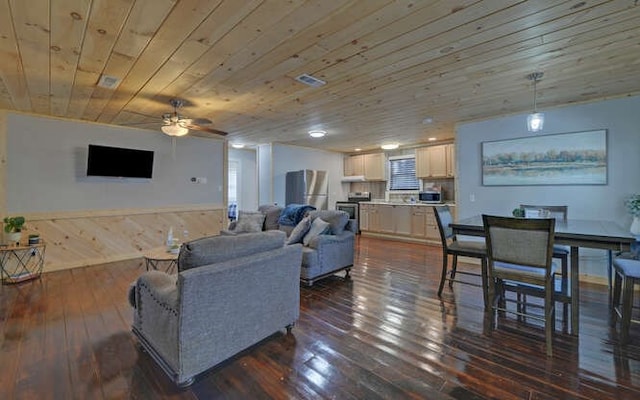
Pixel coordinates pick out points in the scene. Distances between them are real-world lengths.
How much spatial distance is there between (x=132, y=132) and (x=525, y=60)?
563 centimetres

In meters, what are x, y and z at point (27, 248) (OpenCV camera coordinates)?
(-3.84, 0.64, 3.85)

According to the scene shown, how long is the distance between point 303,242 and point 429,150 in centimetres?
425

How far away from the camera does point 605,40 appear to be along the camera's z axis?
2.22 metres

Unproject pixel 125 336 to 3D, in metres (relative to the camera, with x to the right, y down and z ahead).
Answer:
(-1.59, 1.11, 2.39)

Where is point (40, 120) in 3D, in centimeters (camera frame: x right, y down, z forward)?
(-406, -115, 425)

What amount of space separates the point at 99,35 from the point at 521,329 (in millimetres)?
4078

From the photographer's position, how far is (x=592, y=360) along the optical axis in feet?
6.75

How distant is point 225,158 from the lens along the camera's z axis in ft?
20.9

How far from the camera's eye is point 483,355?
7.02 ft

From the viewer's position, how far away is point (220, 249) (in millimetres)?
1927

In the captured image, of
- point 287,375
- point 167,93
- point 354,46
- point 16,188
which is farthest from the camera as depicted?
point 16,188

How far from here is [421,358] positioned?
209 cm

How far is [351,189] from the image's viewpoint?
28.4 feet

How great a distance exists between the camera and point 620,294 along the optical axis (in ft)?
9.16

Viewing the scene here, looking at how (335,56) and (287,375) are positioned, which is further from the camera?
(335,56)

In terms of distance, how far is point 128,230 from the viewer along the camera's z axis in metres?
5.08

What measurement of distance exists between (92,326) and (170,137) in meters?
3.82

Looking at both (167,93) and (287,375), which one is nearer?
(287,375)

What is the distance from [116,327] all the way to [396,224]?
5.66 meters

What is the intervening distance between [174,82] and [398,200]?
234 inches

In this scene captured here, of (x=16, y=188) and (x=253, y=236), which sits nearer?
(x=253, y=236)

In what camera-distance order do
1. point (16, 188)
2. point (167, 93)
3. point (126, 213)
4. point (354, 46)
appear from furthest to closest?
point (126, 213)
point (16, 188)
point (167, 93)
point (354, 46)
